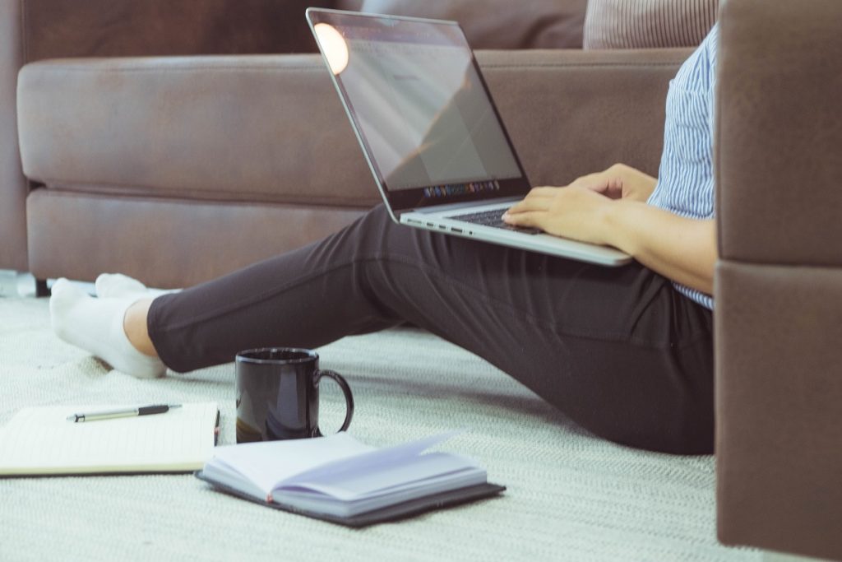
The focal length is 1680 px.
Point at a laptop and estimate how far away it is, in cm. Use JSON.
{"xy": [432, 129], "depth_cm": 192.2}
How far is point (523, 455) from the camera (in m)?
1.749
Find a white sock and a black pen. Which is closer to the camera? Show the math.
White sock: pixel (99, 328), depth ≈ 207.3 cm
Black pen: pixel (123, 413), depth ≈ 176.2 cm
Compare the depths: 176.2 < 207.3
Answer: black pen
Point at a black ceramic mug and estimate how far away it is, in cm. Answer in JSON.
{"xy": [281, 394], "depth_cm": 164.5}
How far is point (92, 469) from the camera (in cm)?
163.5
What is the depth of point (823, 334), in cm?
129.4
